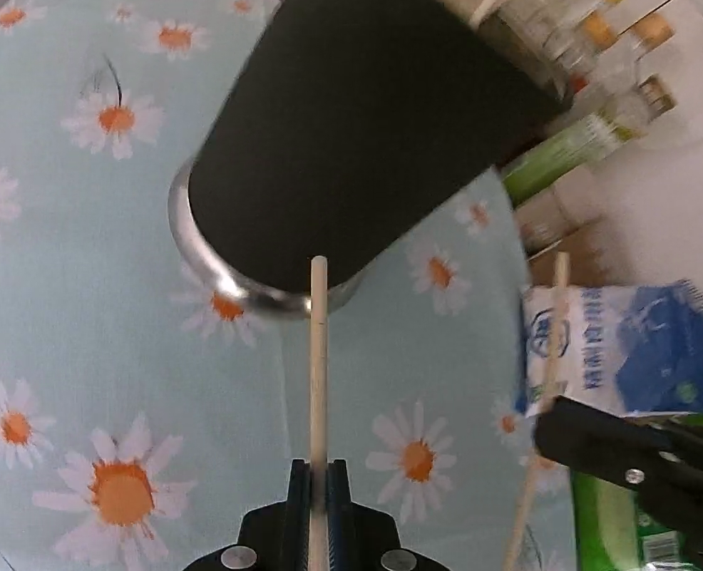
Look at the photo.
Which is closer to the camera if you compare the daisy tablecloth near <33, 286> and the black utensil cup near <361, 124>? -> black utensil cup
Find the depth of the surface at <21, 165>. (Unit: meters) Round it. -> 0.18
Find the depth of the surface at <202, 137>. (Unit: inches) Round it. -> 10
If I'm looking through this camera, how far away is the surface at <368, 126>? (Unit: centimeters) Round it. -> 13
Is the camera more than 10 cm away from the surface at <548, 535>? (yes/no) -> yes
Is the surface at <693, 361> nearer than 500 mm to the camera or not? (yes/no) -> yes
